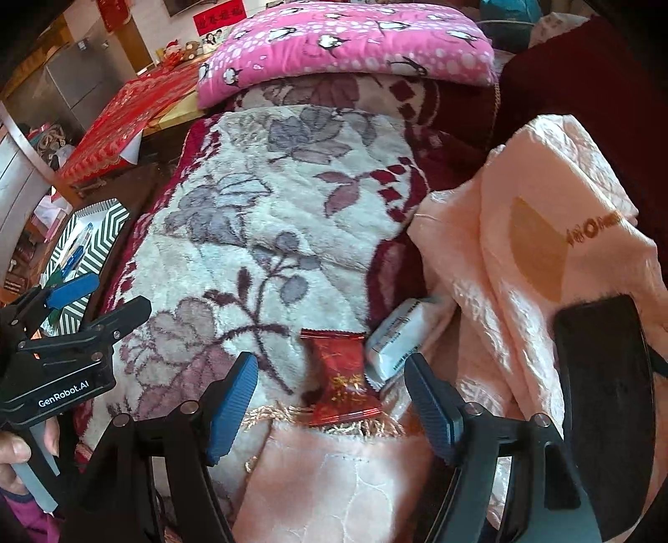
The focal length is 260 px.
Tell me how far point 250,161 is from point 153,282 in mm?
200

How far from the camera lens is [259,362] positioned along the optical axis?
20.1cm

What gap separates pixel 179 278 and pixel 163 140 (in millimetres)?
574

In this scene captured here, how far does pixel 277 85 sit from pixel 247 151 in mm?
148

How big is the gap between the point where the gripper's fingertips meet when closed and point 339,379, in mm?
44

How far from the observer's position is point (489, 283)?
0.472 feet

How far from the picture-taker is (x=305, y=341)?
198 mm

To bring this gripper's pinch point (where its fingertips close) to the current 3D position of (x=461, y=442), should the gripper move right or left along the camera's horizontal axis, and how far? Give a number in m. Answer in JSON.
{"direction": "right", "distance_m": 0.039}

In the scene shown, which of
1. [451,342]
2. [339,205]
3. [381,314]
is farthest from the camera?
[339,205]

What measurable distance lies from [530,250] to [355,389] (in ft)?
0.48

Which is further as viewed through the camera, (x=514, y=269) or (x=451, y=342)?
(x=451, y=342)

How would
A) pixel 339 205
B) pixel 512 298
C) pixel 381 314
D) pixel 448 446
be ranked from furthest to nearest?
1. pixel 339 205
2. pixel 381 314
3. pixel 512 298
4. pixel 448 446

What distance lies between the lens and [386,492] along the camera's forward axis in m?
0.13

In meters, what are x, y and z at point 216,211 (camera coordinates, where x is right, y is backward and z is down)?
(-0.129, -0.261, -0.087)

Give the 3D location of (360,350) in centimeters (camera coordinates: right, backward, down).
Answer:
(2.3, -18.8, 4.6)

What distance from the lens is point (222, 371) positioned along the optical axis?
197 millimetres

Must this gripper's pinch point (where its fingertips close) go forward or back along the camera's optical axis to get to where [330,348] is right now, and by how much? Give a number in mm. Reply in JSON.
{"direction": "forward", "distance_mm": 52}

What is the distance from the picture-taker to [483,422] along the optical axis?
0.204ft

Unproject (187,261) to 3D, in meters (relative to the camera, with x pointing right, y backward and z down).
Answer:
(-0.153, -0.244, -0.029)

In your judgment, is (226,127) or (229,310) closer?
(229,310)

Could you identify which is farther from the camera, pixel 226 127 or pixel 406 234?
pixel 226 127

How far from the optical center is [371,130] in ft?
1.00

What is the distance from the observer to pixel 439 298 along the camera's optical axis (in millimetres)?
186

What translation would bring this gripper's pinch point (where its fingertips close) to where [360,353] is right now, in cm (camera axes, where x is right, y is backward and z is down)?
(2.1, -5.6, 1.1)

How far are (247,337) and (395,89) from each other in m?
0.38

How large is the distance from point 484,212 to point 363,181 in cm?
16.7

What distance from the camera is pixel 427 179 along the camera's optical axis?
28.9 centimetres
